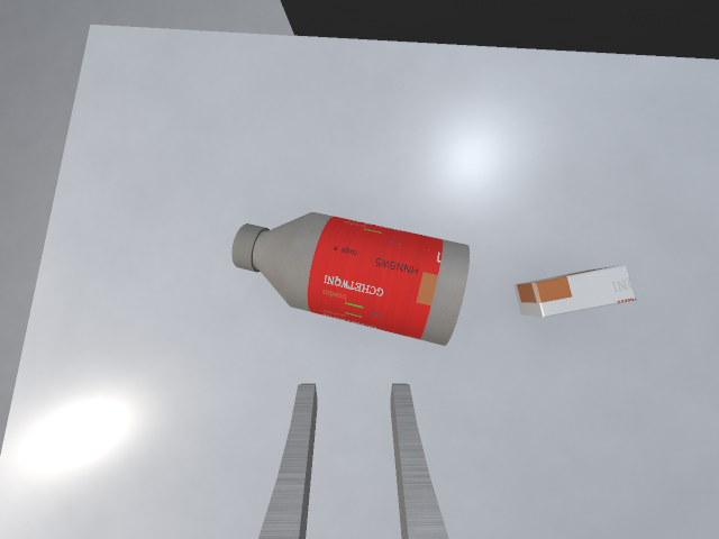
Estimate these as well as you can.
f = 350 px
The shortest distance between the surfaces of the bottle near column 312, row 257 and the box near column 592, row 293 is 4.1 cm.
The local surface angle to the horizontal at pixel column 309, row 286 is 30 degrees.
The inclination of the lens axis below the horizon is 82 degrees.
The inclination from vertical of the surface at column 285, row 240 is 53 degrees.
